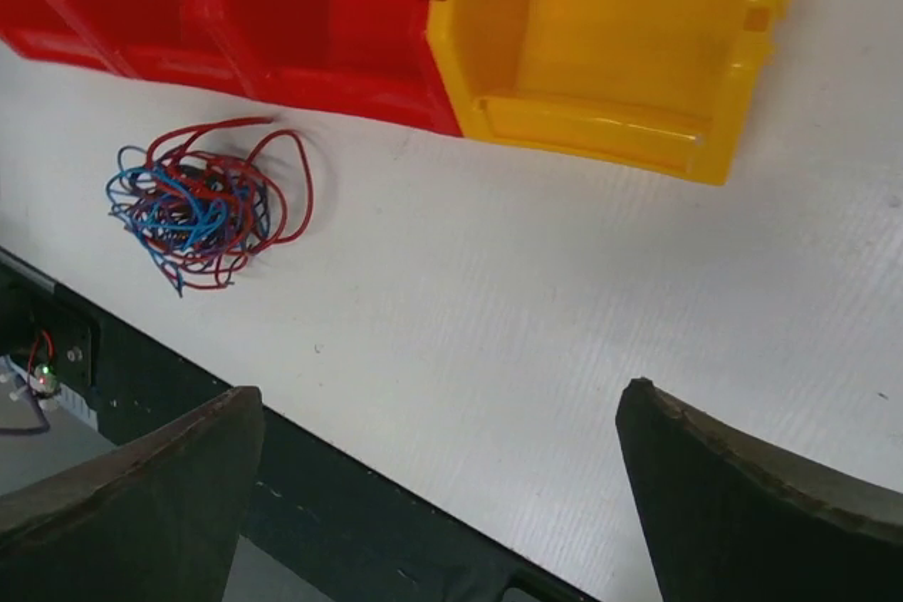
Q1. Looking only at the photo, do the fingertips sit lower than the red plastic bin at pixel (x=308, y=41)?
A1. Yes

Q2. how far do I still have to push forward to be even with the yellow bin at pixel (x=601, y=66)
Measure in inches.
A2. Roughly 7.6 in

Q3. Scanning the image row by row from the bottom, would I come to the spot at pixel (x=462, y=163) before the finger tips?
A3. No

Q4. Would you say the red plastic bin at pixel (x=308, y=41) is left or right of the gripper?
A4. Left

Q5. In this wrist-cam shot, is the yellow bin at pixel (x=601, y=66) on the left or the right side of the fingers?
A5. Right

